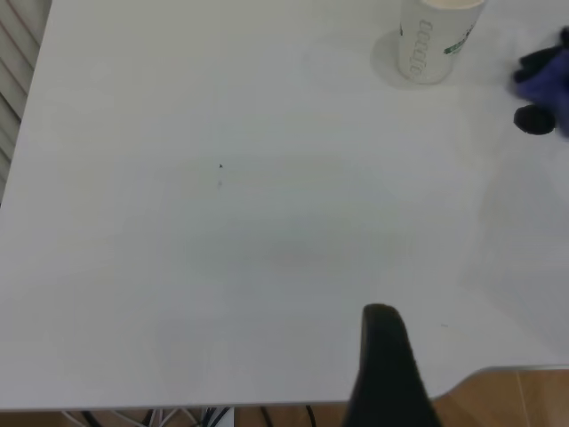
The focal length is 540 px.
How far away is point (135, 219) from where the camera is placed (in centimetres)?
52.7

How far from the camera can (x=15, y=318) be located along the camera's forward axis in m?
0.487

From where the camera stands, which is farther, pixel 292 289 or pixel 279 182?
pixel 279 182

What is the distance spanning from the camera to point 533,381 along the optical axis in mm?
1238

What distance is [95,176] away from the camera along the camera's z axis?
0.550m

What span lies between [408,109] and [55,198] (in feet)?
1.214

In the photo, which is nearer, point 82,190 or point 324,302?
point 324,302

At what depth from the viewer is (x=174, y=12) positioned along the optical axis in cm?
64.7

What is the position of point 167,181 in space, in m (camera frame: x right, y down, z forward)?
(-0.123, -0.038, 0.545)

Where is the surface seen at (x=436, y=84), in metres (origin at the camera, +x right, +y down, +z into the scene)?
(0.158, -0.147, 0.592)

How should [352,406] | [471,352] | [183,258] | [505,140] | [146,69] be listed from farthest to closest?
[146,69], [505,140], [183,258], [471,352], [352,406]

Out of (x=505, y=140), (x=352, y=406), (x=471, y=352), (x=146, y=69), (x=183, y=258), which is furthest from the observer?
(x=146, y=69)

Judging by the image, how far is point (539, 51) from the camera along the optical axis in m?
0.582

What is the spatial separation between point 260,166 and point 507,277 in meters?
0.255

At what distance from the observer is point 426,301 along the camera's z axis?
0.485 metres

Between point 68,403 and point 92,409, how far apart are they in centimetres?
2.0

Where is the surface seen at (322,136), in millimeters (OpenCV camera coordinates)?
(33, -87, 565)

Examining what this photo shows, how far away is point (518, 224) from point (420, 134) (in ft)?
0.430

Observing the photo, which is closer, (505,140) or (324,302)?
(324,302)

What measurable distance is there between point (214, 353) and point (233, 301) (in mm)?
48

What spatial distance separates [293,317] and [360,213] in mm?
120

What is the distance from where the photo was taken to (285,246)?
511 millimetres

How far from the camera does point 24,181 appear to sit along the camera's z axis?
0.549m
